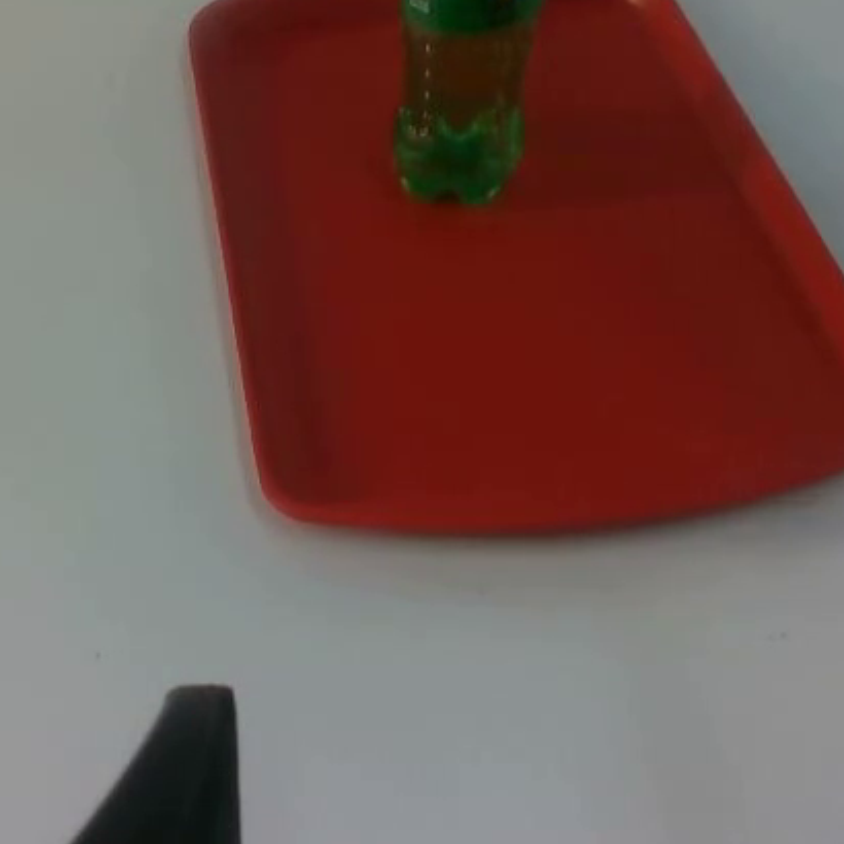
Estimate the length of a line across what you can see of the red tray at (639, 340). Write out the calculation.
True size ≈ 25.6 cm
Edges: (228, 279), (787, 186)
Apparent size = √((787 - 228)² + (279 - 186)²) = 567 px
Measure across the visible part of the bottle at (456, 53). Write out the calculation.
True size ≈ 5.1 cm
Edges: (406, 52), (528, 56)
Apparent size = √((528 - 406)² + (56 - 52)²) = 122 px
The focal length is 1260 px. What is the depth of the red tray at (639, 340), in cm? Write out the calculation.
Distance from the camera = focal length · true size / apparent size = 1260 · 25.6 / 567 = 56.9 cm
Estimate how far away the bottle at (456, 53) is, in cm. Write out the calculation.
Distance from the camera = focal length · true size / apparent size = 1260 · 5.1 / 122 = 52.7 cm
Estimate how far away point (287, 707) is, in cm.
42.8
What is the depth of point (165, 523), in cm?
47.8
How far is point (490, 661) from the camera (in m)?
0.437
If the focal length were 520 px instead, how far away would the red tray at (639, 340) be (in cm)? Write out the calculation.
Distance from the camera = focal length · true size / apparent size = 520 · 25.6 / 567 = 23.5 cm
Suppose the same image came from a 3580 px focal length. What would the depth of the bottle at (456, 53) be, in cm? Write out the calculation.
Distance from the camera = focal length · true size / apparent size = 3580 · 5.1 / 122 = 149.7 cm
